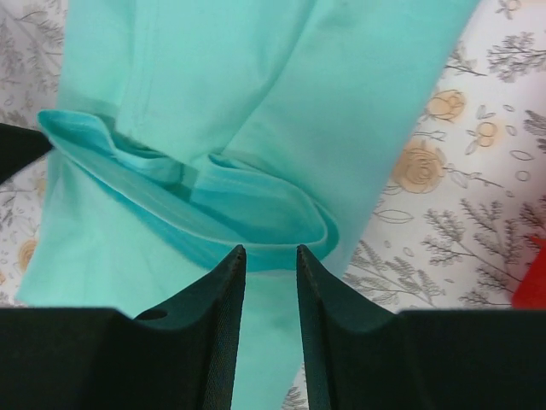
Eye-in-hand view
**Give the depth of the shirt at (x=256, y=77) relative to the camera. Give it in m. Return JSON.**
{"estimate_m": 0.204}

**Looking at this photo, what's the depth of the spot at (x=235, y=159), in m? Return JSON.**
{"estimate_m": 0.213}

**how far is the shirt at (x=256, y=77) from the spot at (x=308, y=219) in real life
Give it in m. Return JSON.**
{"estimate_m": 0.092}

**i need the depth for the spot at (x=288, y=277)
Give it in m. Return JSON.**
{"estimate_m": 0.213}

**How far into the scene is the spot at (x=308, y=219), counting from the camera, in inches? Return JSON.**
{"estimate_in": 8.0}

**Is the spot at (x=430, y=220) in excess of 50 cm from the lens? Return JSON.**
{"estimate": false}

